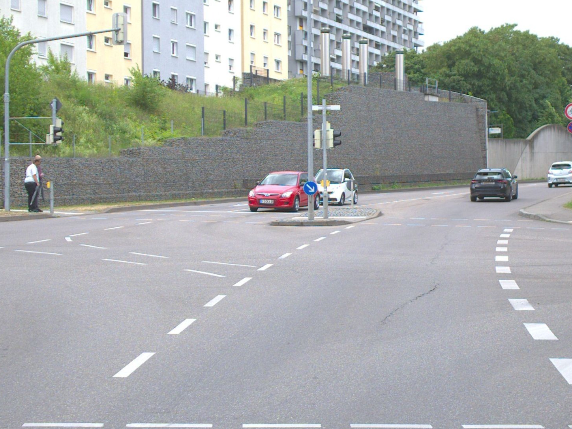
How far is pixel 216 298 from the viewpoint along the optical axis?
1794 cm

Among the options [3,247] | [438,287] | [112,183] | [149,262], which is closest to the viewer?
[438,287]

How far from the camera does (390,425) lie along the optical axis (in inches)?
347

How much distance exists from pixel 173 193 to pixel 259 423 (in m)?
48.4

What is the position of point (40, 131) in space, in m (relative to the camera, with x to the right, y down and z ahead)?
(-9.64, -3.25, 53.19)

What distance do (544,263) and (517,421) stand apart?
1621cm

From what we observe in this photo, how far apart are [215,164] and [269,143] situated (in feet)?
20.0

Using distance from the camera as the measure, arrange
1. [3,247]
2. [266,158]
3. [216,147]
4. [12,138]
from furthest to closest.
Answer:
[266,158]
[216,147]
[12,138]
[3,247]

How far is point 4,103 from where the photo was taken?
4982 centimetres

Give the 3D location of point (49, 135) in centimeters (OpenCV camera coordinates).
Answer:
(-935, -310, 5367)

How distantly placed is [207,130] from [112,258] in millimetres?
39656

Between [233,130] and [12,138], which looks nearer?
[12,138]

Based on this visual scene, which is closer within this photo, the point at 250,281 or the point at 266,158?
the point at 250,281

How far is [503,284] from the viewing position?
20.5 m

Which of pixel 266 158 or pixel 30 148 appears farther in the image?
pixel 266 158

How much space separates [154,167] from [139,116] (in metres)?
6.19

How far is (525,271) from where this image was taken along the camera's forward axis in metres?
23.0

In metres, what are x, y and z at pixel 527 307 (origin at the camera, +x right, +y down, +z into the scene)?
(3.07, 1.18, 17.20)

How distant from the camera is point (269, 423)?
29.2 ft

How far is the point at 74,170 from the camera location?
50408 mm

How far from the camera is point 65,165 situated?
49.8 metres

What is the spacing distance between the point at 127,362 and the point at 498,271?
1222cm

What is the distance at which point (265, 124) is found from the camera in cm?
6942
